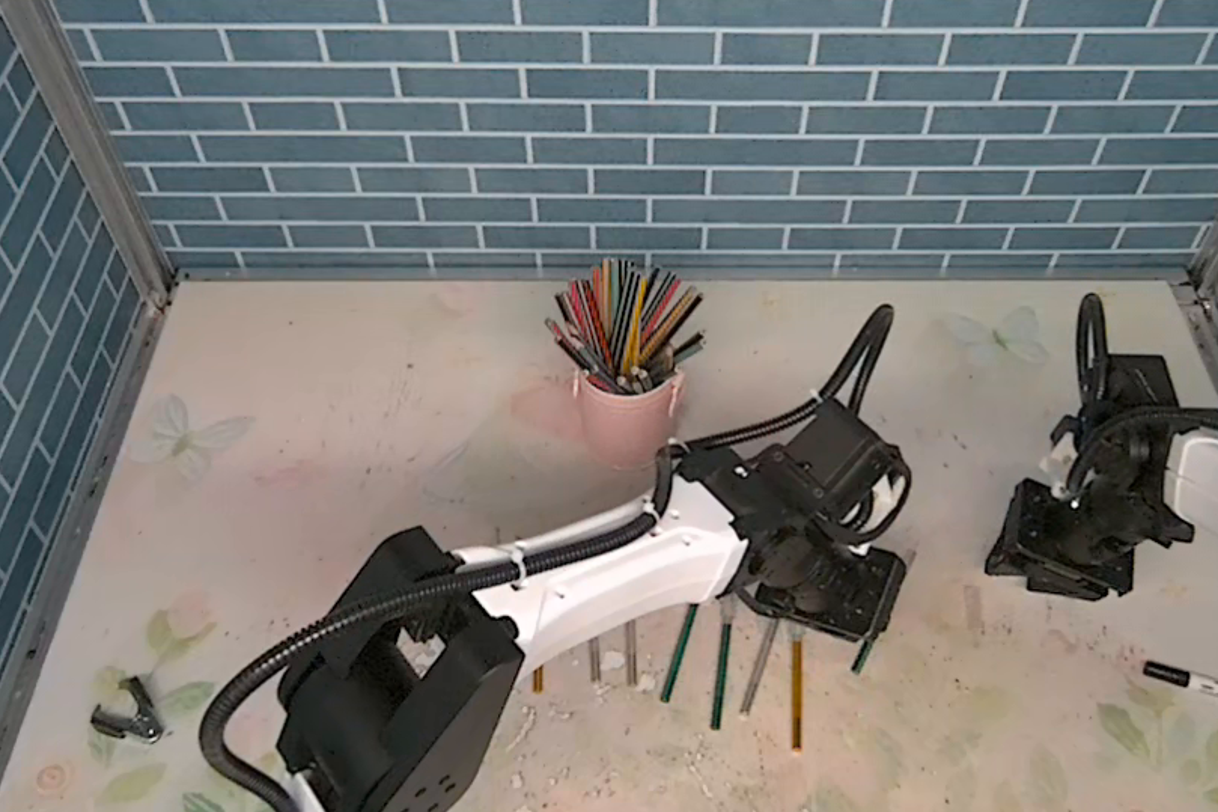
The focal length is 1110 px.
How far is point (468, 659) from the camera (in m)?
0.50
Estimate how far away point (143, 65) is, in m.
1.06
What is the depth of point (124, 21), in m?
1.03
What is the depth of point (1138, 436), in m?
0.72
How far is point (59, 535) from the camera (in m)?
1.07
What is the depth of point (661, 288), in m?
1.01
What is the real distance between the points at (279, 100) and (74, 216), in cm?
24.3
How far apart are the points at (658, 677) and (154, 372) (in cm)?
62.3
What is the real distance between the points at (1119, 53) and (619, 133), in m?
0.49
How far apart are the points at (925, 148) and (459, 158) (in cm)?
48.2
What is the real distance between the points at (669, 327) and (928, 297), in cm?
38.4
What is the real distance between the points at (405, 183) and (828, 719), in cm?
68.3
